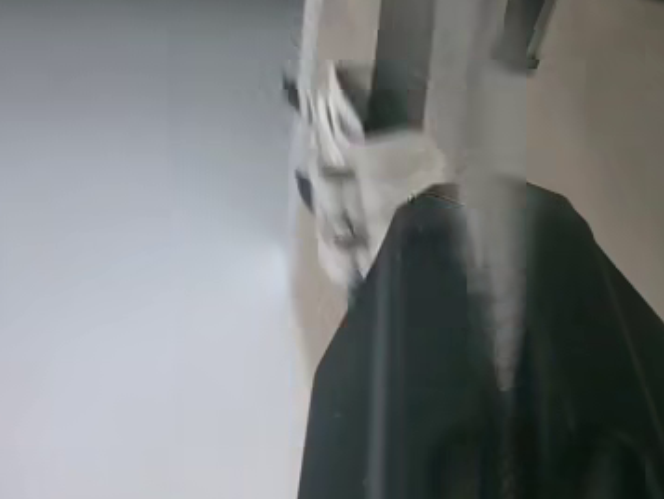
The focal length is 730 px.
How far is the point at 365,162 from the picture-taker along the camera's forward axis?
37.0 centimetres

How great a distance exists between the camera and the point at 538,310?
64 millimetres

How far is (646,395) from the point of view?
59 millimetres

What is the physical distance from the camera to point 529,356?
0.205ft

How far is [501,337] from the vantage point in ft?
0.21

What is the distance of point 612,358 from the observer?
0.06 metres

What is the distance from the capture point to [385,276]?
0.230ft

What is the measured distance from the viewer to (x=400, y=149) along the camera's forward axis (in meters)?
0.36

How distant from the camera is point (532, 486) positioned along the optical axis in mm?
61
